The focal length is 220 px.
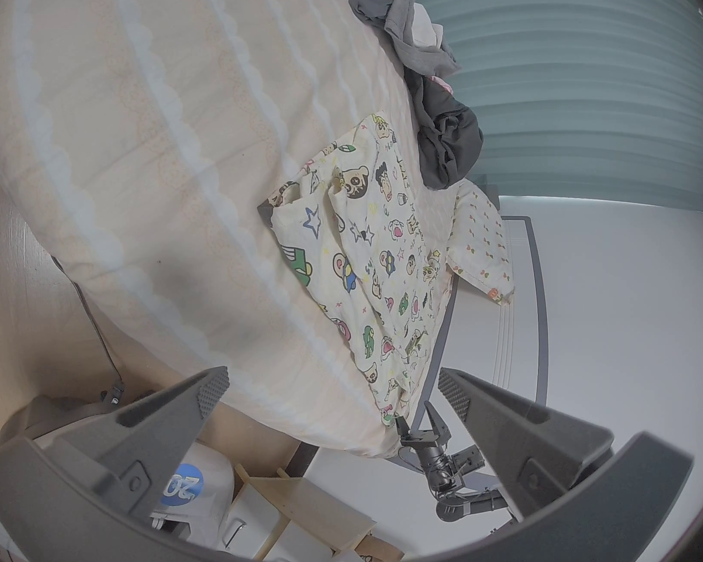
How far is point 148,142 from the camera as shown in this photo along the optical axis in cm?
8.4

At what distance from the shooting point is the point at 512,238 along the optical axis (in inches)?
45.36

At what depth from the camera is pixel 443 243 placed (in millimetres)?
787

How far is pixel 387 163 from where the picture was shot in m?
0.33

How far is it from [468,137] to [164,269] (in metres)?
0.61

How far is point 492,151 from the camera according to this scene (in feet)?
4.28

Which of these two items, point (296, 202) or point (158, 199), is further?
point (296, 202)

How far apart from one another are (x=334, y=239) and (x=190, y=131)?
154 mm

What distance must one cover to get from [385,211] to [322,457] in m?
0.92

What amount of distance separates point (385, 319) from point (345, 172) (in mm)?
227

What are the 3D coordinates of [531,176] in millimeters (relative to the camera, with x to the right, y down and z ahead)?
(1342, -729, 1284)

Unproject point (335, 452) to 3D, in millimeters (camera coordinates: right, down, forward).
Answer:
(-49, 670, 751)

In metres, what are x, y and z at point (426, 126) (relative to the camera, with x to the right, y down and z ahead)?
(0.192, -0.377, 0.467)

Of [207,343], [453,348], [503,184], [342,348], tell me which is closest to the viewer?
[207,343]

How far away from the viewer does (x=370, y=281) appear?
28.0 centimetres

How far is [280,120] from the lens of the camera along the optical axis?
159 millimetres

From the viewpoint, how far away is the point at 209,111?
10.9 cm

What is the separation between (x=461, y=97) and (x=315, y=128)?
1495 millimetres

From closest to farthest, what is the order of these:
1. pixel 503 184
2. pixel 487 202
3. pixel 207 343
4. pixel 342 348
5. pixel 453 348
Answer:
1. pixel 207 343
2. pixel 342 348
3. pixel 453 348
4. pixel 487 202
5. pixel 503 184

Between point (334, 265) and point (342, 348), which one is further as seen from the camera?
point (342, 348)

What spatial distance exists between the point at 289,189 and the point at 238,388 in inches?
7.19

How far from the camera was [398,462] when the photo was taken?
2.143 ft

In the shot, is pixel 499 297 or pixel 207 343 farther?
pixel 499 297
